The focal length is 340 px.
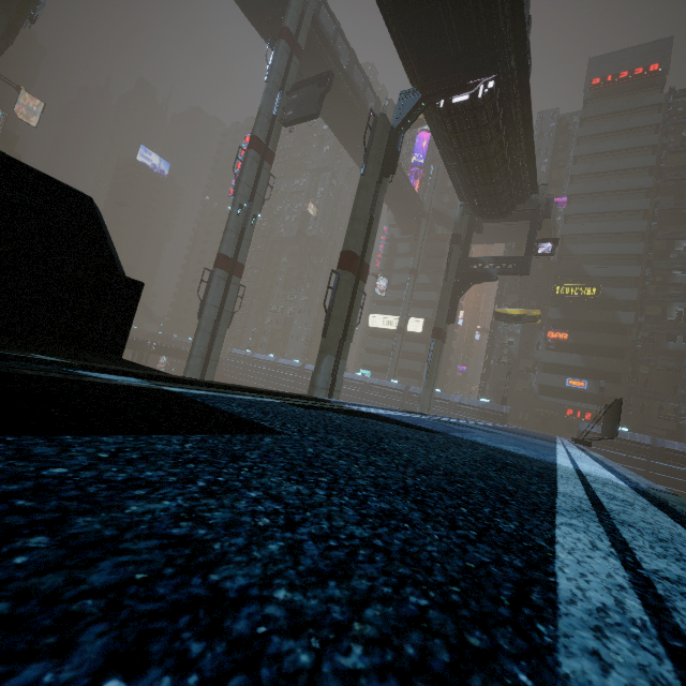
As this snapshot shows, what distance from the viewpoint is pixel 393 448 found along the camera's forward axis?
2.51 meters

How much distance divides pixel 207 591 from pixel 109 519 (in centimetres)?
30

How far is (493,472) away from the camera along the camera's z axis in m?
2.49

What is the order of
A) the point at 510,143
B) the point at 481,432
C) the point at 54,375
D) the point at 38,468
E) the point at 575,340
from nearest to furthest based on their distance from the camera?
the point at 38,468
the point at 54,375
the point at 481,432
the point at 510,143
the point at 575,340

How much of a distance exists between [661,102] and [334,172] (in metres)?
56.5

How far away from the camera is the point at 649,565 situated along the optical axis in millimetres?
1215

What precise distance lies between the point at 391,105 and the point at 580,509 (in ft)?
154

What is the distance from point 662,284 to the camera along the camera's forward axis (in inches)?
1710

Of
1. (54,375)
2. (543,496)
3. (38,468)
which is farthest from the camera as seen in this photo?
(54,375)

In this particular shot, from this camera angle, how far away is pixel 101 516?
2.35ft

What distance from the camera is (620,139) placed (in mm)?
46312

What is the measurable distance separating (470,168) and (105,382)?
83.5 ft

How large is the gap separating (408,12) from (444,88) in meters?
3.62

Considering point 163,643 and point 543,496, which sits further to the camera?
point 543,496

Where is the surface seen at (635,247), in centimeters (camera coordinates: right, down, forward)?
(3651, -1199, 4288)

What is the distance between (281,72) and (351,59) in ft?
43.5

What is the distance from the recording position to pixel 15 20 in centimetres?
3403

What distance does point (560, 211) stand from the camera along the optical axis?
51.2 meters

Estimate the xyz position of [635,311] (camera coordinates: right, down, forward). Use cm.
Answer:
(3736, -404, 4388)

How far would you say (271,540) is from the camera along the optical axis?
2.55 ft

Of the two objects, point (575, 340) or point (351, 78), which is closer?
point (351, 78)

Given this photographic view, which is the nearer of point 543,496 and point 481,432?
point 543,496

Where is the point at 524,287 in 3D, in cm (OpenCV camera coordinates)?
(2650, -805, 5003)
